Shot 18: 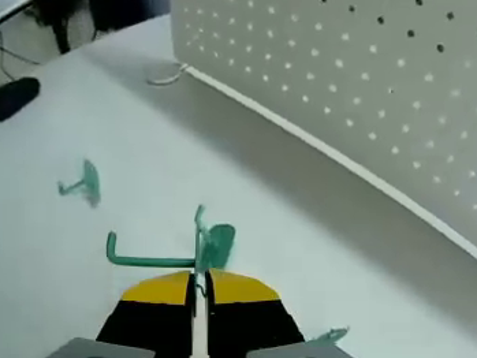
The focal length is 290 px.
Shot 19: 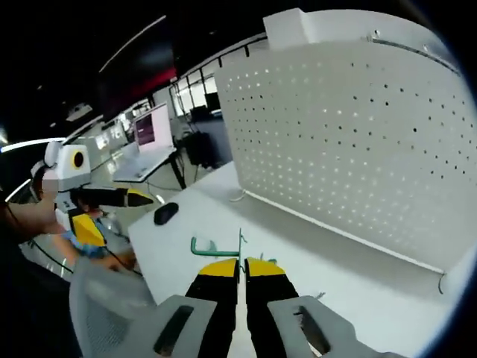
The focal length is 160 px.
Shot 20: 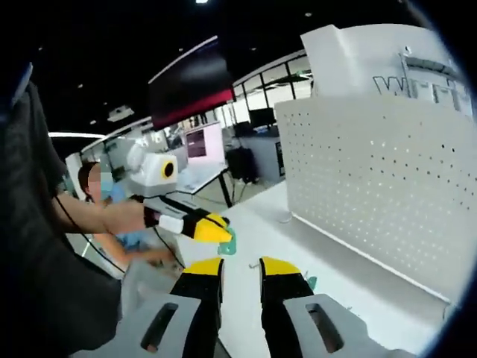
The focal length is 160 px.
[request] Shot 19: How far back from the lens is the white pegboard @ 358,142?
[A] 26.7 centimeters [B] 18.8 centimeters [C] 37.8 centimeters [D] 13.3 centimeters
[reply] B
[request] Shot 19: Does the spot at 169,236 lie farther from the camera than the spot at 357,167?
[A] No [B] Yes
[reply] B
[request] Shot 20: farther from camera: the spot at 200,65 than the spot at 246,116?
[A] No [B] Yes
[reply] A
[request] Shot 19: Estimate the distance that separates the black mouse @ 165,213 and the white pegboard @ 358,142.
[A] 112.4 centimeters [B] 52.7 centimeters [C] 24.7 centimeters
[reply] B
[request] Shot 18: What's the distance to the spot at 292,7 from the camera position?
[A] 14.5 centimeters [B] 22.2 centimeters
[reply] B
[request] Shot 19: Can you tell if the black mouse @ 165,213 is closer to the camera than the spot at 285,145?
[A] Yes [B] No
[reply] B
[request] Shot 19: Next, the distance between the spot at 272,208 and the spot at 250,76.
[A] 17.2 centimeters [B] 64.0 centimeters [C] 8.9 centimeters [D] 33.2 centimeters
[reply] D
